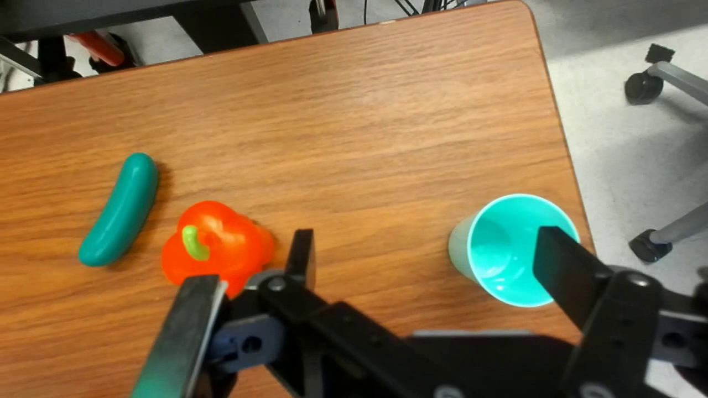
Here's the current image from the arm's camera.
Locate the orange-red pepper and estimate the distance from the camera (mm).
(x=219, y=246), 194 millimetres
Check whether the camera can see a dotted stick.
No.
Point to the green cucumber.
(x=118, y=213)
